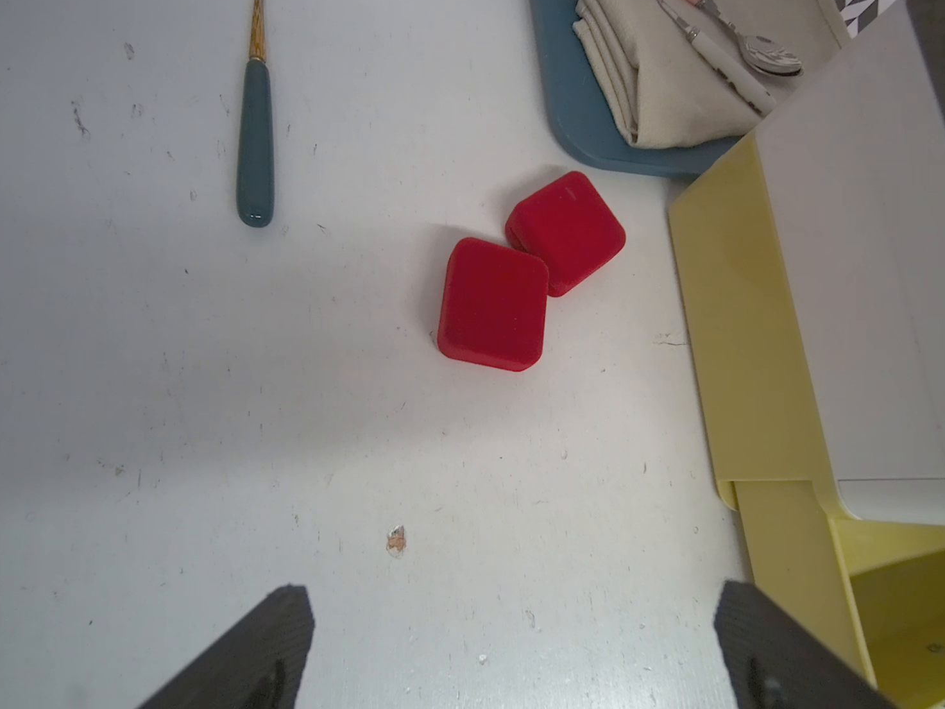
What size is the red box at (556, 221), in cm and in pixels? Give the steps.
Physical size ≈ 5.7 cm
Opposite edges: (535, 192), (593, 271)
Apparent size = √((593 − 535)² + (271 − 192)²) = 98 px
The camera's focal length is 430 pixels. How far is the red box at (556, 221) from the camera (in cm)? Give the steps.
Distance = focal length × physical size / apparent size = 430 × 5.7 / 98 = 25.0 cm
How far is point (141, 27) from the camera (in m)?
0.232
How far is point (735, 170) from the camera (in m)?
0.257
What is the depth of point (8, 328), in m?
0.184
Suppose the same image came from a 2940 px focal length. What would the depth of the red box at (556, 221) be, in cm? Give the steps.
Distance = focal length × physical size / apparent size = 2940 × 5.7 / 98 = 171.0 cm
